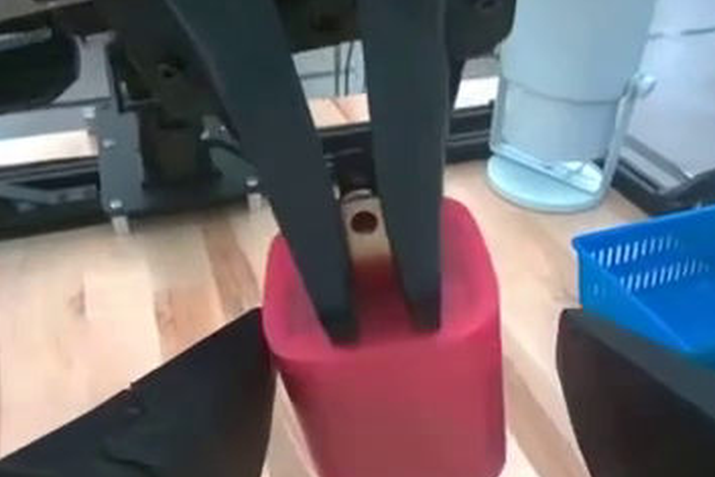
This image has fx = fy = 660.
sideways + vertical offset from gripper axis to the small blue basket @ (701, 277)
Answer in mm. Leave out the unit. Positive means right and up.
236, -150
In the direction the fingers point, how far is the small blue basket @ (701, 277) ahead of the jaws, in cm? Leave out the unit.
33.2
